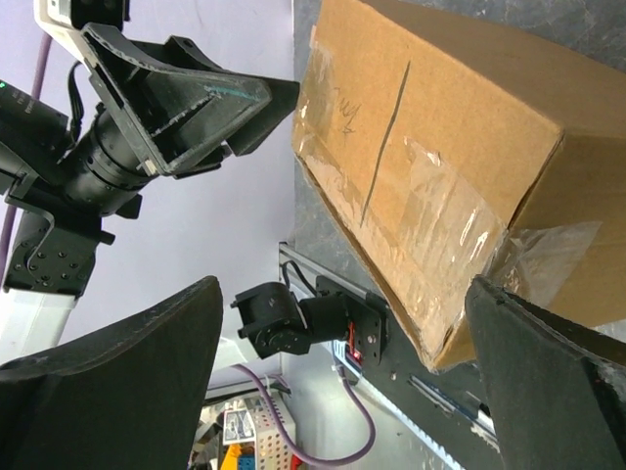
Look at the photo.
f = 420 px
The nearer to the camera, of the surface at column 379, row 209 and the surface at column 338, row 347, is the surface at column 379, row 209.
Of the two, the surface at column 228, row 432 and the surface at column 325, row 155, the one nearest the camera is the surface at column 325, row 155.
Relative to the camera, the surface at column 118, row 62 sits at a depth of 274 millimeters.
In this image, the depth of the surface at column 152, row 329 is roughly 99 millimeters.
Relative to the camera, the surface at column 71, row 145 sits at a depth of 326 millimeters.
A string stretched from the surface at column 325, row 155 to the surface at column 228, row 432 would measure 802 millimeters.
